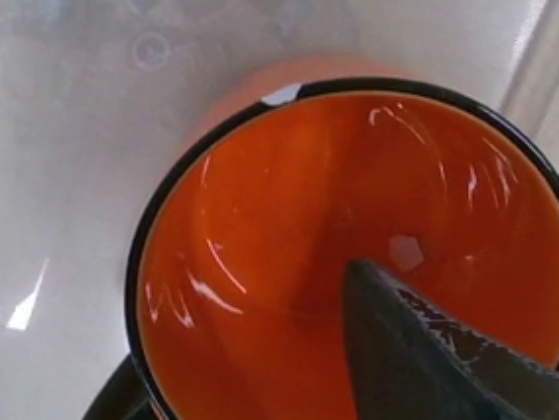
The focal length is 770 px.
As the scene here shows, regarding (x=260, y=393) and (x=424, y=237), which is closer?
(x=260, y=393)

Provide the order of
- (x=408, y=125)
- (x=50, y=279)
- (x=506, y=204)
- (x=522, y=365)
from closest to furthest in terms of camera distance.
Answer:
1. (x=522, y=365)
2. (x=506, y=204)
3. (x=408, y=125)
4. (x=50, y=279)

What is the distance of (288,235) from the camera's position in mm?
230

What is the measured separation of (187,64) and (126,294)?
9.7cm

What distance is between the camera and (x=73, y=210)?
9.22 inches

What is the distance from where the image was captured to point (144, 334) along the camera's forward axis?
0.150 m

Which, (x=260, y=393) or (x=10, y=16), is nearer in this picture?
(x=260, y=393)

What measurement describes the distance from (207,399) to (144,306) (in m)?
0.029

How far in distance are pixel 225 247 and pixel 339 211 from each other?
3.5cm

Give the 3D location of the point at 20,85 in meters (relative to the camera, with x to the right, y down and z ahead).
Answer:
(-0.078, -0.037, 0.224)

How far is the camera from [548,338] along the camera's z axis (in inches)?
6.27

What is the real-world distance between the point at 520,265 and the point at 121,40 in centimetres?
12.6

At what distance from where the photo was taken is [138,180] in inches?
9.14

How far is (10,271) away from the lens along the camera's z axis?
239mm

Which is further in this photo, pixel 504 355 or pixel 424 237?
pixel 424 237

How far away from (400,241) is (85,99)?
0.336 feet

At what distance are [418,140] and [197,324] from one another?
0.081 m

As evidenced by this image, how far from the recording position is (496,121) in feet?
0.458

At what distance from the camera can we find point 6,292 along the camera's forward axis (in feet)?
0.789

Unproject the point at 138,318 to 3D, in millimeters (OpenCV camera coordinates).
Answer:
(-27, 21, 148)

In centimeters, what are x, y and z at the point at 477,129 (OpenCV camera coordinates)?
(3.7, -1.6, 14.9)

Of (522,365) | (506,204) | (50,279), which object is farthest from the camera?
(50,279)

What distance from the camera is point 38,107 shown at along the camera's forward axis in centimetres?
22.6
